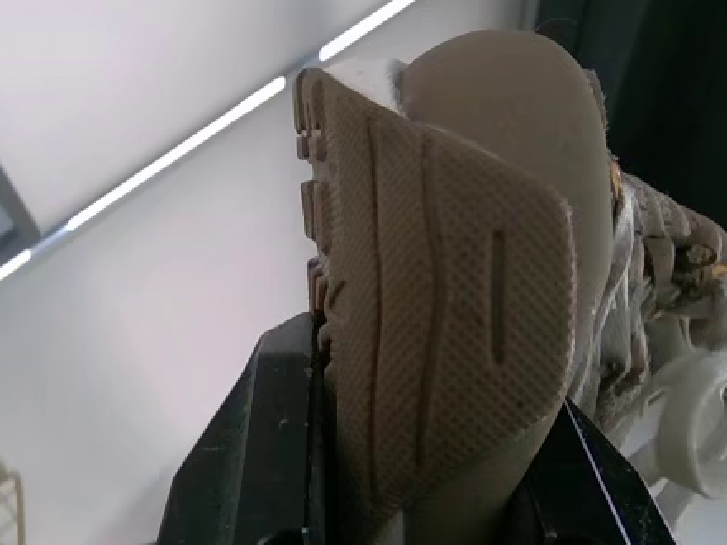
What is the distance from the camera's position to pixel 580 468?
0.066 meters

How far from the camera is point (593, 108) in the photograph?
71 mm

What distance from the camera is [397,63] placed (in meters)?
0.079

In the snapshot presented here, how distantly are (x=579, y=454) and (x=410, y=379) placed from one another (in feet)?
0.066

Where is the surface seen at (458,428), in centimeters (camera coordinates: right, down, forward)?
(0.9, 1.5, 6.1)

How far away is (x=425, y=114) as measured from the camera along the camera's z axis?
7.1 cm

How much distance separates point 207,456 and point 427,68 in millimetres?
49

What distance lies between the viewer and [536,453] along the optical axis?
67 millimetres

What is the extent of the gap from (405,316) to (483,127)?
0.072ft

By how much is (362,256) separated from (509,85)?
0.025 m

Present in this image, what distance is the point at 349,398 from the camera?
65 mm

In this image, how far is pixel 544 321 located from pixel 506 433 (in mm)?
11

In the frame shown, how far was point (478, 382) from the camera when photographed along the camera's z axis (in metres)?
0.061

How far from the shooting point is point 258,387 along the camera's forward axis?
69 mm

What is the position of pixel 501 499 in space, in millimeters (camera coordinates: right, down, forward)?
(14, 23, 65)

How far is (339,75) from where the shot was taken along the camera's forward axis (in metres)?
0.074

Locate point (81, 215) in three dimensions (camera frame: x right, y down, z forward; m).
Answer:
(-0.511, -0.105, 1.150)
